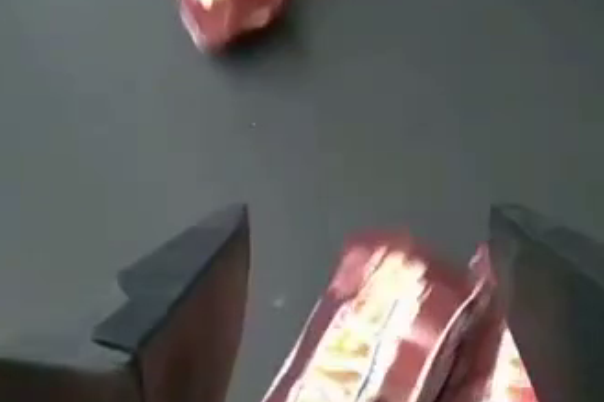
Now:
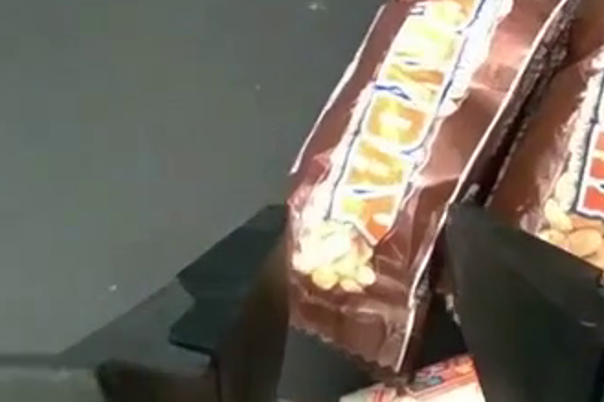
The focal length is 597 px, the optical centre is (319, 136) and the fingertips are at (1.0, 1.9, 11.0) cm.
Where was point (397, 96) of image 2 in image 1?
[318, 396]
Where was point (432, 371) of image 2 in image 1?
out of view
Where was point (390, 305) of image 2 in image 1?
out of view
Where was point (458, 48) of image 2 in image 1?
[373, 350]
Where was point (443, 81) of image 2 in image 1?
[358, 382]
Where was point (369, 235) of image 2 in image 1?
out of view
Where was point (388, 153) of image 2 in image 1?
out of view
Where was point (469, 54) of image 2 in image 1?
[382, 355]
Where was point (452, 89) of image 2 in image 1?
[366, 389]
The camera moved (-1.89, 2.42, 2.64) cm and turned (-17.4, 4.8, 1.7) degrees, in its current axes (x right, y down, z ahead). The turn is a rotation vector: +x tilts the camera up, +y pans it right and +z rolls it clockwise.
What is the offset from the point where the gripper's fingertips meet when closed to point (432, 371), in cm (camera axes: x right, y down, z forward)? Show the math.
Same point in image 1: out of view, so can't triangulate
Estimated depth ~ 11.2 cm
Right of the camera = (x - centre x) * depth / focal length = (432 - 319) * 11.2 / 597 = 2.1 cm
Down from the camera = (y - centre y) * depth / focal length = (371 - 136) * 11.2 / 597 = 4.4 cm
Offset = (right, down, depth) - fingertips = (2.1, 4.4, 11.2) - (1.0, 1.9, 11.0) = (1.1, 2.5, 0.2) cm
Would the fingertips close on that exact spot? no
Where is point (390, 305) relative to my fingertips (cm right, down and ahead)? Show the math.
Same point in image 1: out of view, so can't triangulate
Estimated depth ~ 10.5 cm
Right of the camera = (x - centre x) * depth / focal length = (390 - 319) * 10.5 / 597 = 1.2 cm
Down from the camera = (y - centre y) * depth / focal length = (305 - 136) * 10.5 / 597 = 3.0 cm
Offset = (right, down, depth) - fingertips = (1.2, 3.0, 10.5) - (1.0, 1.9, 11.0) = (0.2, 1.1, -0.5) cm
Would the fingertips close on that exact spot? yes
